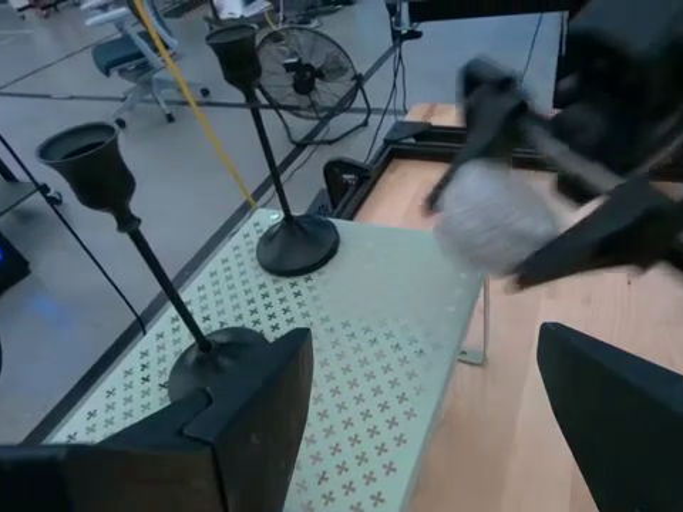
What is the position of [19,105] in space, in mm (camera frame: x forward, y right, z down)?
(3824, -2523, -1181)

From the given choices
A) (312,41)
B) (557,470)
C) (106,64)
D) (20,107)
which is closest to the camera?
(557,470)

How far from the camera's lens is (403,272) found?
1.103 feet

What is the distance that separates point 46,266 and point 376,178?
210.5 cm

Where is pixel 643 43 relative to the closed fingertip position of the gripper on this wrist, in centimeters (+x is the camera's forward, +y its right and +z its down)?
(8.4, 11.4, -11.4)

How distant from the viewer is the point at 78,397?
5.281ft

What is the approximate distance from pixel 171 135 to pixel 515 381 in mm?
3027

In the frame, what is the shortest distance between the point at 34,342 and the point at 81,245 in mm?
506

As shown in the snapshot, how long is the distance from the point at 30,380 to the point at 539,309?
6.080 ft

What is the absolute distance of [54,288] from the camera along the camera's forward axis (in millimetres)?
2091

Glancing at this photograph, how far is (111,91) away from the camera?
3.647m

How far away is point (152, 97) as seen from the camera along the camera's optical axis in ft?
11.310

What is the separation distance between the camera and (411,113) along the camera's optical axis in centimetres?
80.1

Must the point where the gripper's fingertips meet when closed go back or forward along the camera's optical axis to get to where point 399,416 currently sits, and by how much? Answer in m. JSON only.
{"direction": "forward", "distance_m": 0.146}

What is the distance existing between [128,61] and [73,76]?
1477 mm

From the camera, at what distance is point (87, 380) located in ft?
5.433

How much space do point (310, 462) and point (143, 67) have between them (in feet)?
10.906

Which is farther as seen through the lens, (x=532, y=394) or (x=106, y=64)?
(x=106, y=64)

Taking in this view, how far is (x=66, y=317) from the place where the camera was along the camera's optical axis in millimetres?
1931

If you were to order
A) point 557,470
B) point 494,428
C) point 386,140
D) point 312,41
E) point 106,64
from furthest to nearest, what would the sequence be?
1. point 106,64
2. point 312,41
3. point 386,140
4. point 494,428
5. point 557,470

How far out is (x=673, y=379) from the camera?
71mm

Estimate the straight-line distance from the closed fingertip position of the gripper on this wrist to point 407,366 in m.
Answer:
0.177

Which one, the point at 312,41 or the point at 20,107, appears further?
the point at 20,107

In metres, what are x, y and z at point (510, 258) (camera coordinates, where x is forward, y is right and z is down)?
(0.235, 0.089, 0.001)

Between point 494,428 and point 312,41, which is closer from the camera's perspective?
point 494,428

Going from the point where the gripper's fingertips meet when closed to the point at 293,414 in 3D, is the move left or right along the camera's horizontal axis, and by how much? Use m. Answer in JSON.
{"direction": "left", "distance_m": 0.029}

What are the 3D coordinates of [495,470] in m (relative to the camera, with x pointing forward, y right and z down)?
(0.349, 0.121, 0.168)
